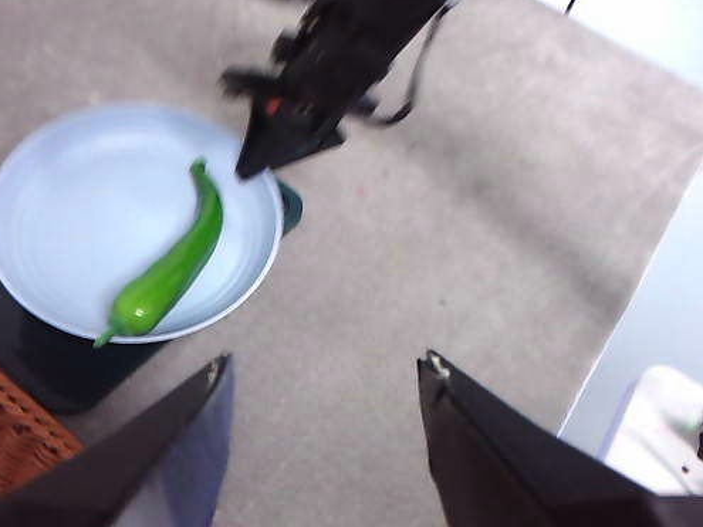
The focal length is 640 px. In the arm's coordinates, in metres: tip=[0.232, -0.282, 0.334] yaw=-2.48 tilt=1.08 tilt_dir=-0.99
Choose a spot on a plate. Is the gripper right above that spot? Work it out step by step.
Plate: at (93, 196)
Where the gripper would land: below the image
Error right in the image ~ -0.147 m
Error up in the image ~ 0.293 m
Image right, in the arm's axes = (cos(yaw), sin(yaw)) = (cos(-2.48), sin(-2.48)) = (-0.789, -0.614)
Image up, in the arm's axes = (-sin(yaw), cos(yaw)) = (0.614, -0.789)
Move = error right * image right + error up * image up = -0.147 * (-0.789, -0.614) + 0.293 * (0.614, -0.789) = (0.296, -0.141) m
Target = tip + move = (0.232, -0.282) + (0.296, -0.141) = (0.528, -0.423) m
Length of the move = sqrt(0.296**2 + (-0.141)**2) = 0.328 m
Lined up (within 0.02 m)? 0.328 >= 0.02, so no
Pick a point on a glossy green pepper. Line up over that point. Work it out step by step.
Glossy green pepper: at (149, 296)
Where the gripper would land: below the image
Error right in the image ~ -0.085 m
Error up in the image ~ 0.193 m
Image right, in the arm's axes = (cos(yaw), sin(yaw)) = (cos(-2.48), sin(-2.48)) = (-0.789, -0.614)
Image up, in the arm's axes = (-sin(yaw), cos(yaw)) = (0.614, -0.789)
Move = error right * image right + error up * image up = -0.085 * (-0.789, -0.614) + 0.193 * (0.614, -0.789) = (0.186, -0.100) m
Target = tip + move = (0.232, -0.282) + (0.186, -0.100) = (0.418, -0.382) m
Length of the move = sqrt(0.186**2 + (-0.100)**2) = 0.211 m
Already lined up (within 0.02 m)? 0.211 >= 0.02, so no
